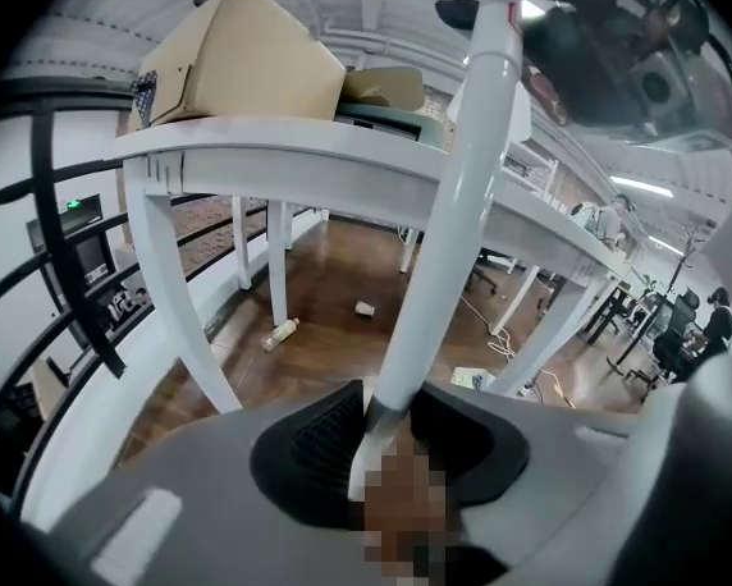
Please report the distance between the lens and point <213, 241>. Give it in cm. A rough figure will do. 327 centimetres
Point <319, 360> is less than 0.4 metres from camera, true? Nope
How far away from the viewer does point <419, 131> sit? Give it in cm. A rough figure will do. 27 centimetres
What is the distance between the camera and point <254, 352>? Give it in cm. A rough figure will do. 80 centimetres
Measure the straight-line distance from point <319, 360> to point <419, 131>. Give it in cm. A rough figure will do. 88 centimetres
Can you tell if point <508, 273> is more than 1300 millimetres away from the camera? Yep
